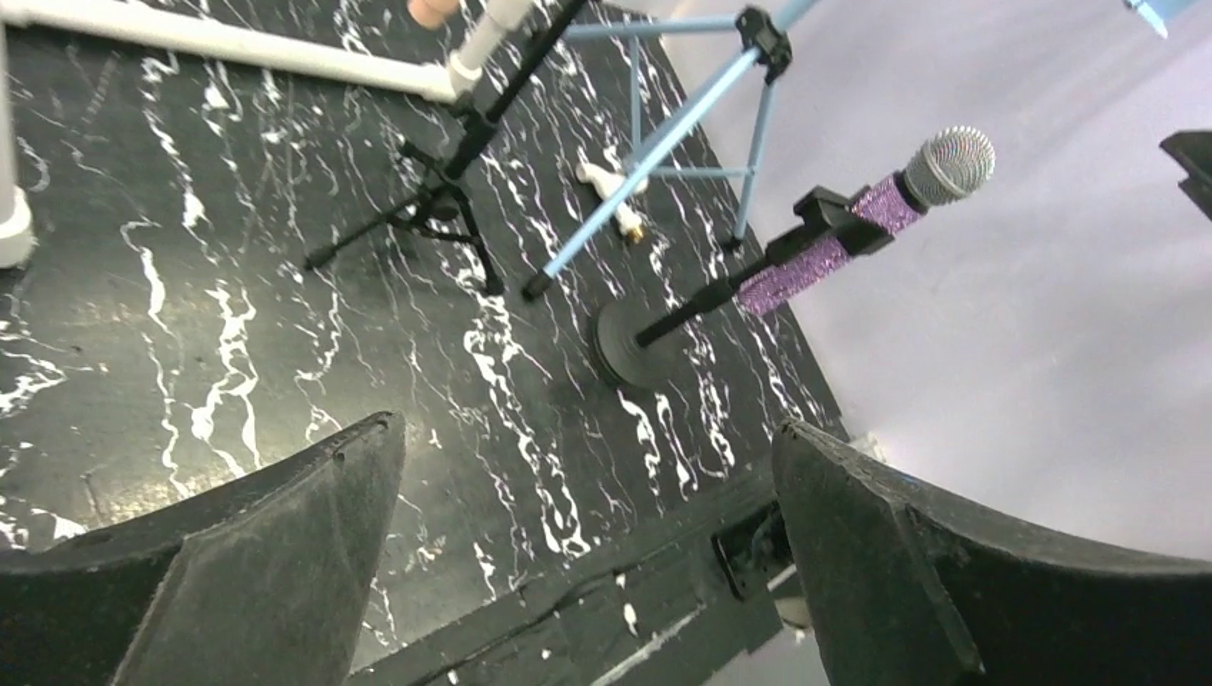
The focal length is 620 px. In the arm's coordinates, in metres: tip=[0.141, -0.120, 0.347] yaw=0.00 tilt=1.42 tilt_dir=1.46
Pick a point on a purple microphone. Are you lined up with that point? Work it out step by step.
Purple microphone: pixel (948, 170)
Where the gripper would land if lowered vertically: (264, 585)
Offset right in the picture ≈ 0.299 m
Offset up in the picture ≈ 0.257 m
Picture right, in the arm's axes = (cos(yaw), sin(yaw)) = (cos(0.00), sin(0.00)) = (1.000, 0.000)
Picture up, in the arm's axes = (-sin(yaw), cos(yaw)) = (0.000, 1.000)
Move = offset right × picture right + offset up × picture up = 0.299 × (1.000, 0.000) + 0.257 × (0.000, 1.000) = (0.299, 0.257) m
New position = tip + move = (0.141, -0.120) + (0.299, 0.257) = (0.440, 0.137) m
Length of the move = √(0.299² + 0.257²) = 0.394 m
Lined up (within 0.02 m)? 0.394 ≥ 0.02, so no
